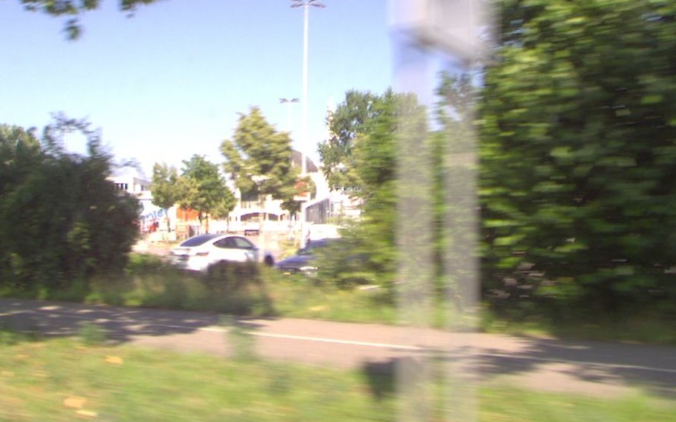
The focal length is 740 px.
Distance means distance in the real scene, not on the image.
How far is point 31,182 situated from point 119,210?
2.76 m

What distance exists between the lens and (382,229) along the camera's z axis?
1284cm

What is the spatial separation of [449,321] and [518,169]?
7.74 feet

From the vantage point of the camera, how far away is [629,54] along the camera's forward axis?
10086 millimetres

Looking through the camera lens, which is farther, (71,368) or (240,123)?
(240,123)

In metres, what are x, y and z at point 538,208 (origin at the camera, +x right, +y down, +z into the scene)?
(2.93, -0.03, 11.28)

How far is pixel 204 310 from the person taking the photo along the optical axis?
44.2 feet

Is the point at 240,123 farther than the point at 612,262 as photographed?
Yes

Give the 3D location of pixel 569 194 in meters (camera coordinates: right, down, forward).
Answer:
(3.25, -0.22, 10.82)

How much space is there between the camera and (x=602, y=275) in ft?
34.6

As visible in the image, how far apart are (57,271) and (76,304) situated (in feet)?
7.58

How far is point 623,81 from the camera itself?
10114 millimetres

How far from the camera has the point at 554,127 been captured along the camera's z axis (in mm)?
10354

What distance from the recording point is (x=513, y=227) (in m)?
10.8

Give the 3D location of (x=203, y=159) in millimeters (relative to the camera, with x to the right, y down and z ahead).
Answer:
(-12946, -4730, 70413)

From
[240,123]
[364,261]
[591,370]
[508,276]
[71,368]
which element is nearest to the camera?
[71,368]

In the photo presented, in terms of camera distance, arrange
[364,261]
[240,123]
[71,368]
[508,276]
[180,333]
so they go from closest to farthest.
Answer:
[71,368] → [180,333] → [508,276] → [364,261] → [240,123]

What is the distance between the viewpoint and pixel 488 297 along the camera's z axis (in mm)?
13128

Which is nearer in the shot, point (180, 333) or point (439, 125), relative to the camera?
point (180, 333)

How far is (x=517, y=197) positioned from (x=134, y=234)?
9.85 m

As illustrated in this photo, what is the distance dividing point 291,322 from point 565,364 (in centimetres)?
486

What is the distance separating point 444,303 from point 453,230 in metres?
1.29

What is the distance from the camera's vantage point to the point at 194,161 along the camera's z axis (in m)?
70.6
